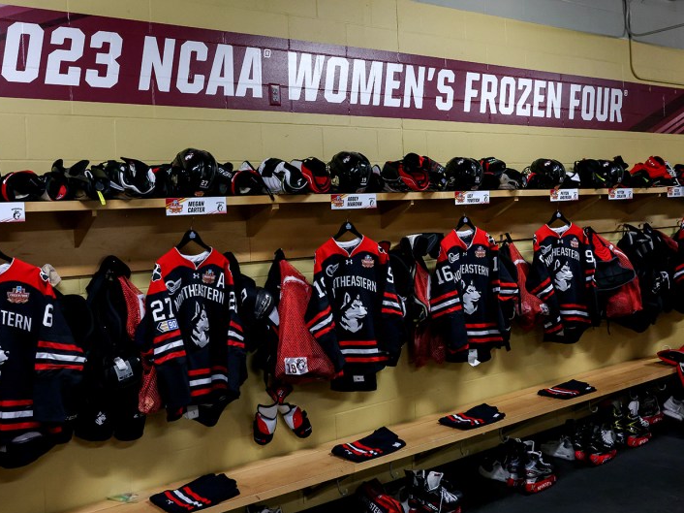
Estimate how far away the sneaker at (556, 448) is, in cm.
388.9
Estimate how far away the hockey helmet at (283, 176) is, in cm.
275.2
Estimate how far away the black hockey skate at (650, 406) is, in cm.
435.5
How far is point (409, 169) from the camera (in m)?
3.12
